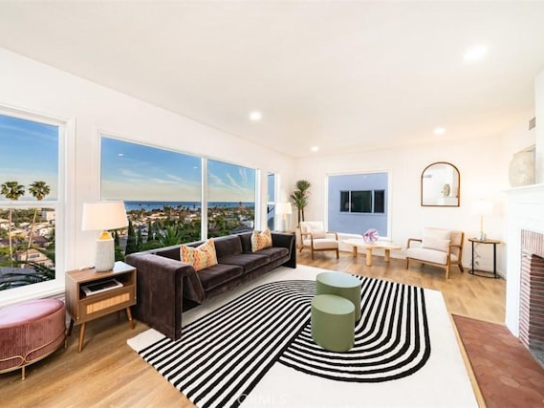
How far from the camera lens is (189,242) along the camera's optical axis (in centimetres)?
373

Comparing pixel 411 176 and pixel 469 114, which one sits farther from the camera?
pixel 411 176

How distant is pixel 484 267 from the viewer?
4.55 meters

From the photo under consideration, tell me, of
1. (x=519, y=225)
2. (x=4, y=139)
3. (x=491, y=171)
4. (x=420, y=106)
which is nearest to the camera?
(x=4, y=139)

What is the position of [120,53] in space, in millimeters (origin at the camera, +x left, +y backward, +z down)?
(1398, -1965, -1382)

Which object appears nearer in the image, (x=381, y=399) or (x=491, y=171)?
(x=381, y=399)

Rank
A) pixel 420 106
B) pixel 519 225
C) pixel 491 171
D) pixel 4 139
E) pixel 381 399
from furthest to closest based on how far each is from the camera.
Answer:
pixel 491 171
pixel 420 106
pixel 519 225
pixel 4 139
pixel 381 399

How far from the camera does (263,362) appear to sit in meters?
1.82

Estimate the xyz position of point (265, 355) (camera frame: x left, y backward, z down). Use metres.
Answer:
(0.06, -1.90, 1.32)

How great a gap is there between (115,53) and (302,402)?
3205mm

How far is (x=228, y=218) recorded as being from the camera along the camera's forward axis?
4541mm

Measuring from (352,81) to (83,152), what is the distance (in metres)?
3.09

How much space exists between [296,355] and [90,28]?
10.4 ft

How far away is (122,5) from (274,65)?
1250 mm

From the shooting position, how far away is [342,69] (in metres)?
2.23

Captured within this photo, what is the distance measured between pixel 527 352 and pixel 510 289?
26.2 inches

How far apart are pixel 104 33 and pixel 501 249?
6594 millimetres

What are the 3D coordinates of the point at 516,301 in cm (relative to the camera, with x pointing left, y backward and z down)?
(-252, -239, 101)

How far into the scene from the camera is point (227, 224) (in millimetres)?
4497

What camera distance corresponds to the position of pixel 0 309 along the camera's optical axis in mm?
1859

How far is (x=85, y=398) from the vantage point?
4.72ft

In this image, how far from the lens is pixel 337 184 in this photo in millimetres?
6447

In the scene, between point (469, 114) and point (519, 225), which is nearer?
point (519, 225)
